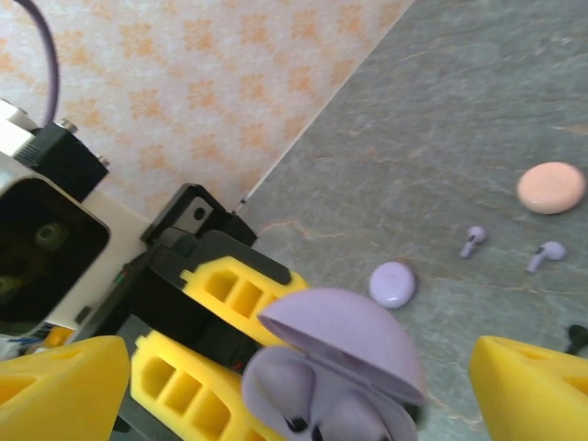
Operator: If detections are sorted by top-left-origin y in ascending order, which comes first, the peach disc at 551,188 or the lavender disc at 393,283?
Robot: the peach disc
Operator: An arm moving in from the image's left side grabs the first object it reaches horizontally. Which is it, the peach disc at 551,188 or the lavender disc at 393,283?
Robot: the lavender disc
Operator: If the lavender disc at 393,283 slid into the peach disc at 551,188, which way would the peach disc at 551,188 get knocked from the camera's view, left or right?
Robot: right
